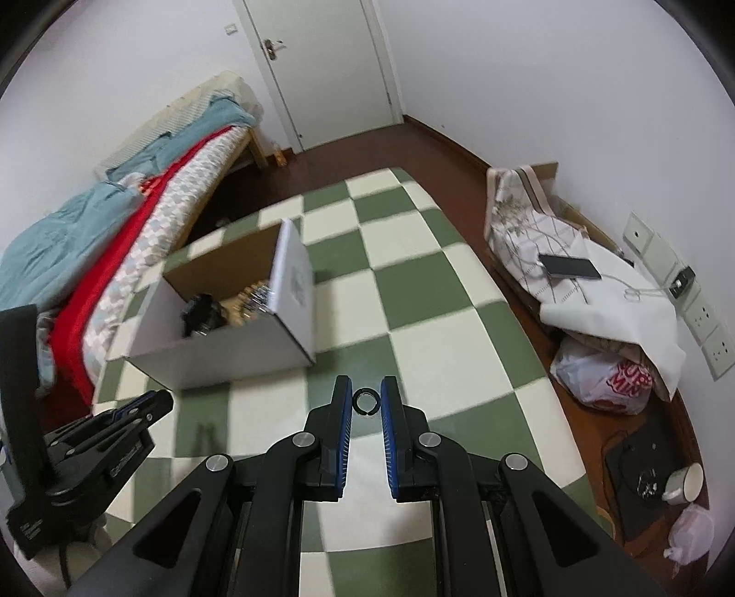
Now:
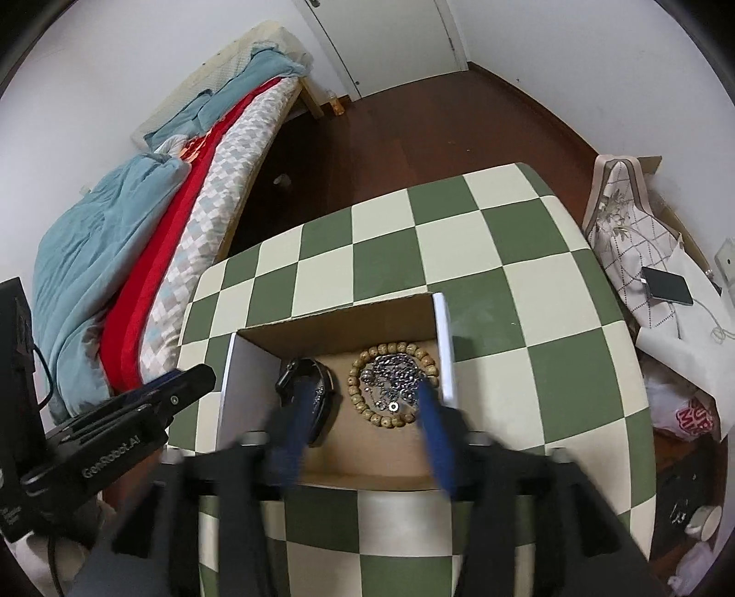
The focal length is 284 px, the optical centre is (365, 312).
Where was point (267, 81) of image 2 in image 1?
[220, 129]
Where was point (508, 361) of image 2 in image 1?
[354, 280]
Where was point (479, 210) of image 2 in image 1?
[351, 199]
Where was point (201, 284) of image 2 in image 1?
[142, 280]
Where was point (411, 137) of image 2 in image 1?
hidden
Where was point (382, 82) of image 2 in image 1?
[323, 136]
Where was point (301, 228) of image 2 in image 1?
[223, 229]
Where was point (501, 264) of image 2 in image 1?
[358, 225]
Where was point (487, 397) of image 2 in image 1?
[336, 305]
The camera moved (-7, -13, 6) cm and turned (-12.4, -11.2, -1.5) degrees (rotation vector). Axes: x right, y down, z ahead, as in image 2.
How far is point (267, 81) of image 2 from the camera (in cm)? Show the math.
Match in image 1: (220, 129)
Lens distortion: too large to triangulate
Depth: about 117.3 cm
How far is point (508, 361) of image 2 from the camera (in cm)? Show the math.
Match in image 1: (354, 280)
Lens distortion: too large to triangulate
Depth: about 20.6 cm
